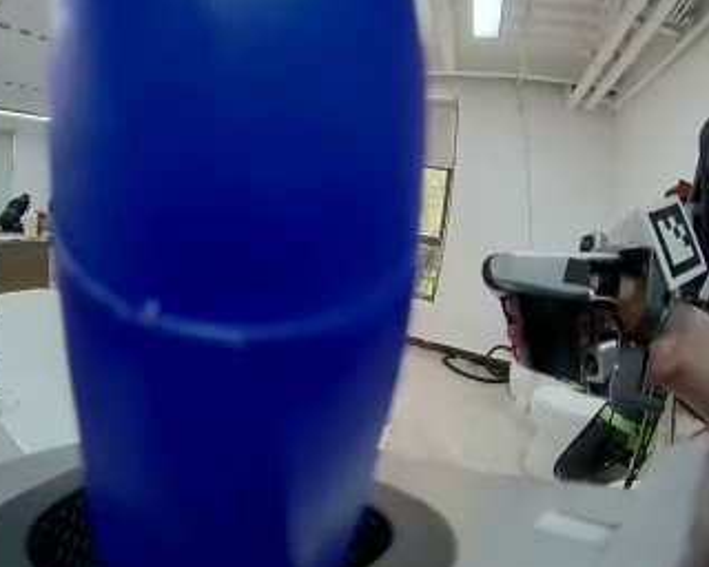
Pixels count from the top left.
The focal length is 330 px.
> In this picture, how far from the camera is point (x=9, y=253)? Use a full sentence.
The camera sees point (x=9, y=253) at a depth of 1.62 m.
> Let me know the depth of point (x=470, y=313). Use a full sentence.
The distance from the camera to point (x=470, y=313) comes out to 3.76 m.
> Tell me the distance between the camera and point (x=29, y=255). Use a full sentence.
Point (x=29, y=255) lies at roughly 1.80 m from the camera.
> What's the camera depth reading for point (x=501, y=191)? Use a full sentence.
The camera is separated from point (x=501, y=191) by 3.57 m.
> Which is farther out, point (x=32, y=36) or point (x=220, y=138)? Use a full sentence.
Of point (x=32, y=36) and point (x=220, y=138), the one with the larger depth is point (x=32, y=36).
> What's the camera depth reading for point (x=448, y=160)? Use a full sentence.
Point (x=448, y=160) is at a depth of 3.78 m.
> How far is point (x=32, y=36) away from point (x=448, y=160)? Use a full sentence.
Taking depth into account, point (x=32, y=36) and point (x=448, y=160) are 4.74 m apart.
